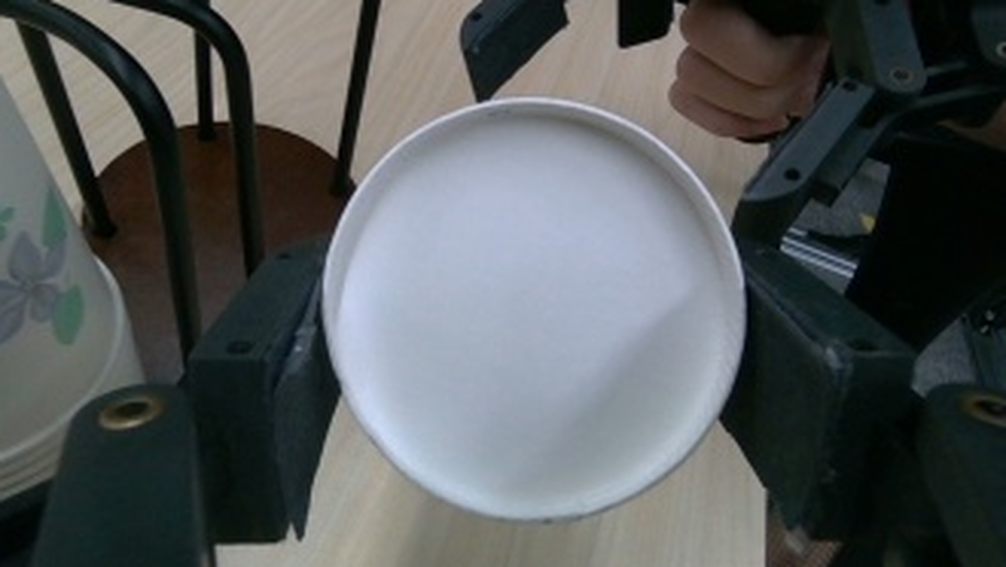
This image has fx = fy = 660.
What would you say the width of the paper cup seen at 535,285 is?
Approx. 5.1 cm
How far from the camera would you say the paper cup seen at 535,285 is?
Approx. 8.3 cm
